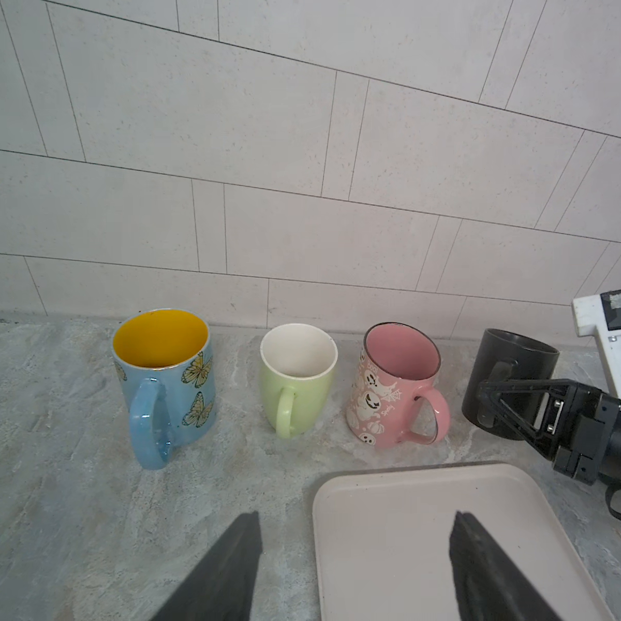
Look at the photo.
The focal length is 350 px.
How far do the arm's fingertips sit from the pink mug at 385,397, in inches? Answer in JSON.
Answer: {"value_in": 10.9}
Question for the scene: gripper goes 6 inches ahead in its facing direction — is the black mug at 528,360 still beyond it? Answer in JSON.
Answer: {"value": true}
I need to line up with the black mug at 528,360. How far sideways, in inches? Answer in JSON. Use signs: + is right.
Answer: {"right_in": 7.2}
